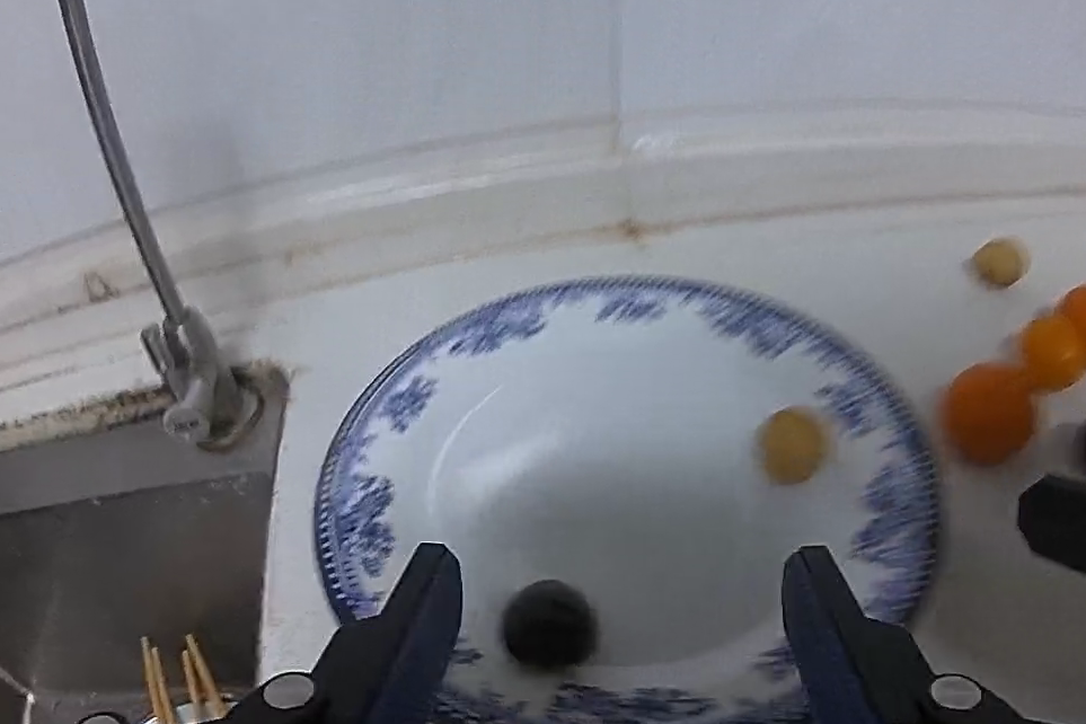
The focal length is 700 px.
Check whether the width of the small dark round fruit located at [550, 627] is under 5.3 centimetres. yes
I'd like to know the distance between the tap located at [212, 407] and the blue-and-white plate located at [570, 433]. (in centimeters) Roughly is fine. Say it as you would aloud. fifteen centimetres
